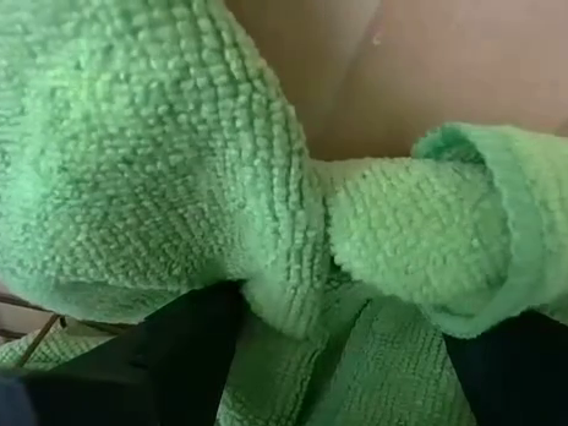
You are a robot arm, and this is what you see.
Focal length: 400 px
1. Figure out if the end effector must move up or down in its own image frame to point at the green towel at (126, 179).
up
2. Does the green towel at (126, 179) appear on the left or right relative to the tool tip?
left
